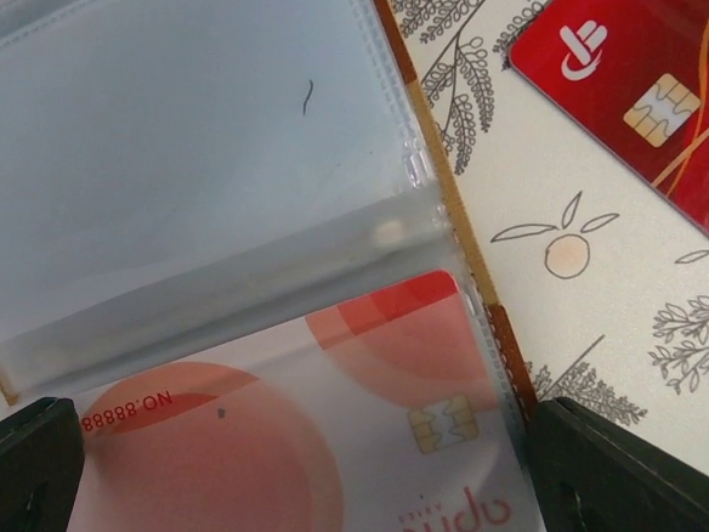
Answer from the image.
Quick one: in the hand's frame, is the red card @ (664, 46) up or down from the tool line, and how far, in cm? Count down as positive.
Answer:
-6.3
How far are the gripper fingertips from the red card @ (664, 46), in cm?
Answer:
9.4
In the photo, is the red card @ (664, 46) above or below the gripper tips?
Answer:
above
